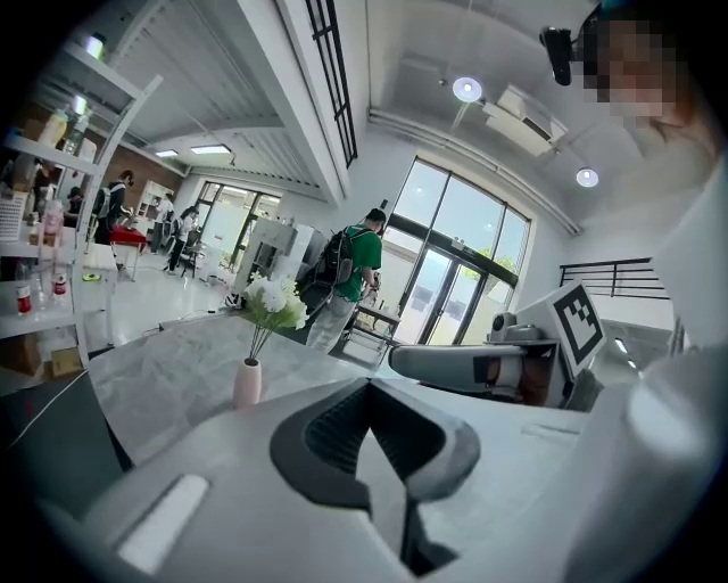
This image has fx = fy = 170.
Find the depth of the spot at pixel (243, 244). I need it in feet. 12.2 feet.
Which one's nearer, the spot at pixel (516, 241) or the spot at pixel (287, 236)? The spot at pixel (287, 236).
Do you think the spot at pixel (315, 235) or the spot at pixel (405, 270) is closer to the camera? The spot at pixel (315, 235).
